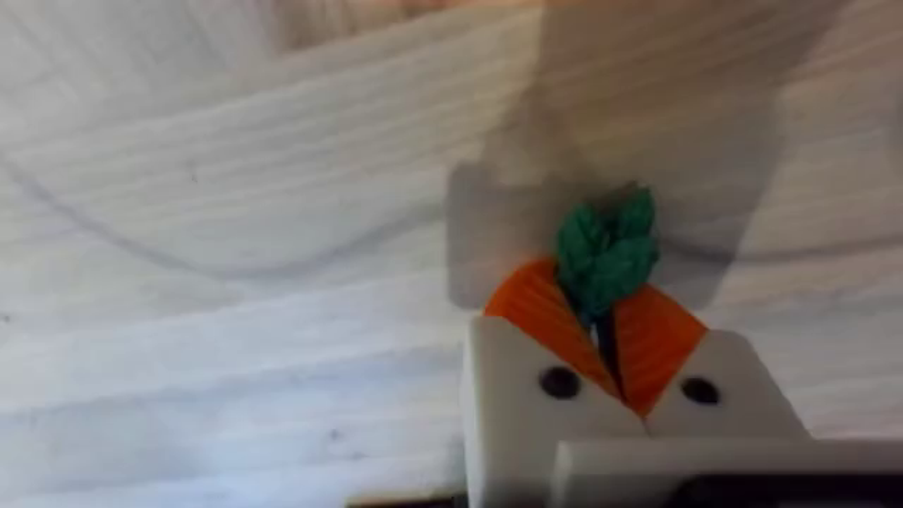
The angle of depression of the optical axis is 50°.
